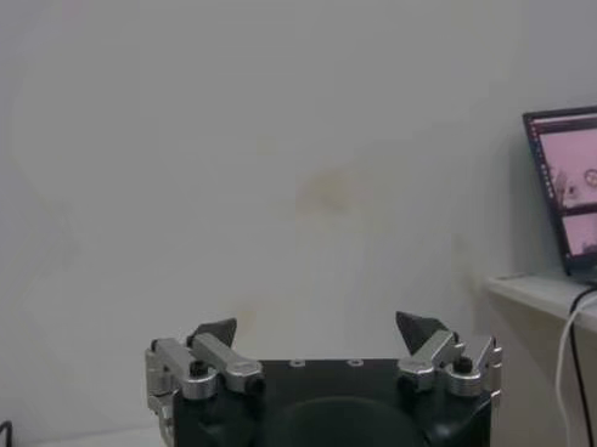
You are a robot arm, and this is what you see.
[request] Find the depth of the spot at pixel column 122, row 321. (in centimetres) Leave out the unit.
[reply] 58.8
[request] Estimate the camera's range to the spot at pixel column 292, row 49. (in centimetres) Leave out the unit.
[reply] 60.2
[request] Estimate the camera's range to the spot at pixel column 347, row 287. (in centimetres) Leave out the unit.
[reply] 62.7
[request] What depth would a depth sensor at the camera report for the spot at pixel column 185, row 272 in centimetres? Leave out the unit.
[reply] 59.6
